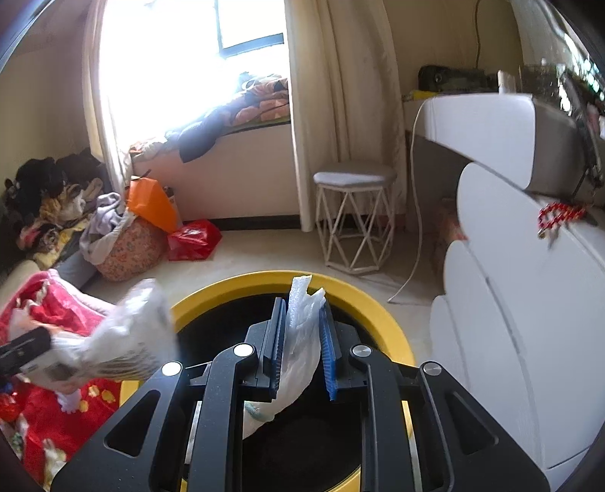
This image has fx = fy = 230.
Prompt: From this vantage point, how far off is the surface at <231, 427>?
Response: about 1.7 in

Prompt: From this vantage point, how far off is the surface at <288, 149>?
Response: about 46.9 in

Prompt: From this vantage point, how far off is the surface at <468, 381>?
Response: about 13.0 in

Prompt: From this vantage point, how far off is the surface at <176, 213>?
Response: about 55.4 in

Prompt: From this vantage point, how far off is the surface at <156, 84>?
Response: about 58.0 in

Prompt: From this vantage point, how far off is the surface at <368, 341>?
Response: about 7.8 in

